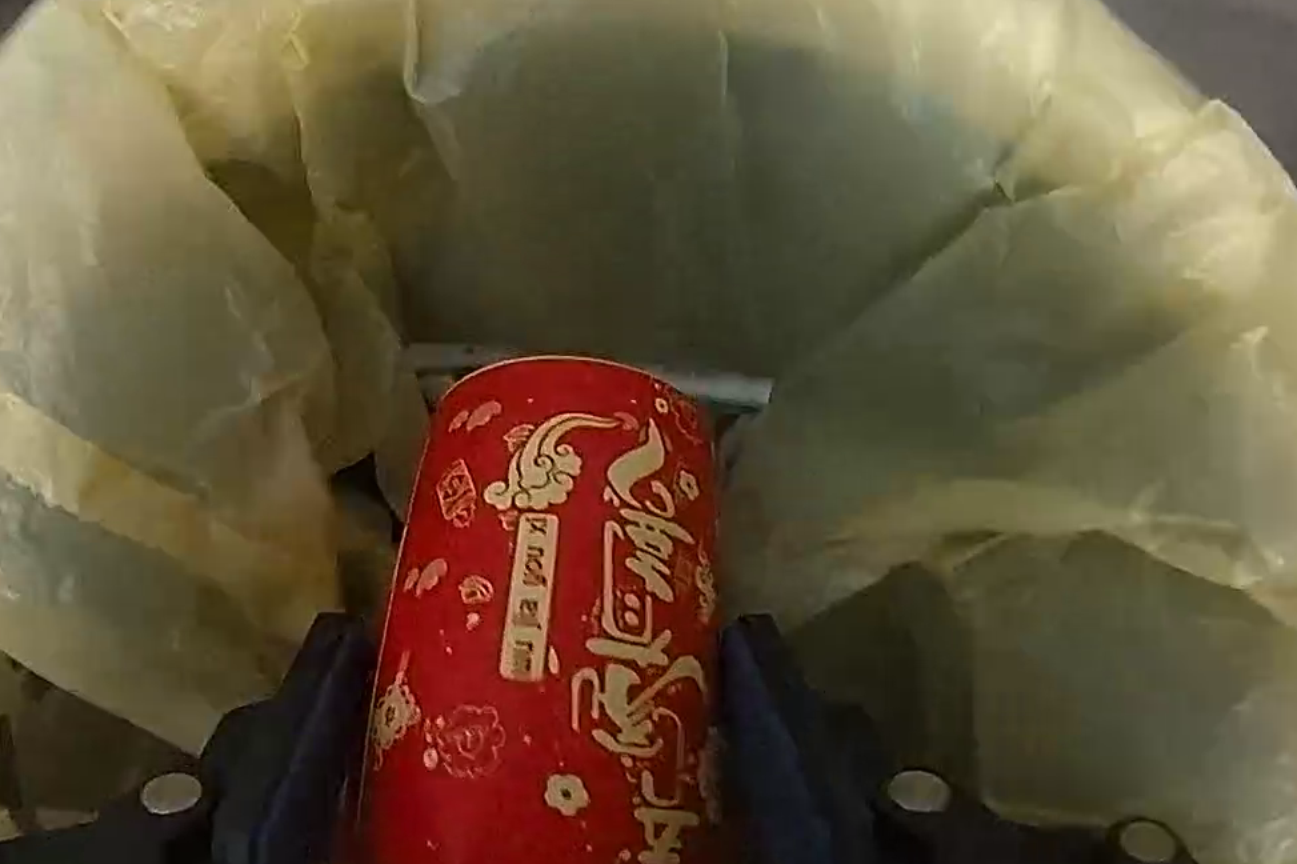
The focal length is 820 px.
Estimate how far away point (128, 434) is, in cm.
11.1
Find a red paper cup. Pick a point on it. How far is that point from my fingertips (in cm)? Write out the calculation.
Where the fingertips would meet: at (549, 649), depth ≈ 12.9 cm
Red paper cup: at (544, 750), depth ≈ 8.9 cm
Forward = object depth - fingertip depth = 8.9 - 12.9 = -4.0 cm
Right of the fingertips ≈ -0.1 cm
Down from the fingertips ≈ 0.1 cm
Total distance = √(forward² + right² + down²) = √((-4.0)² + (-0.1)² + 0.1²) = 4.0 cm
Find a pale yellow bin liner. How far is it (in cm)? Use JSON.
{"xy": [1069, 490], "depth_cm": 8.9}
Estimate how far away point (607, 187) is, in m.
0.14
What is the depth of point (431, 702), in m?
0.10
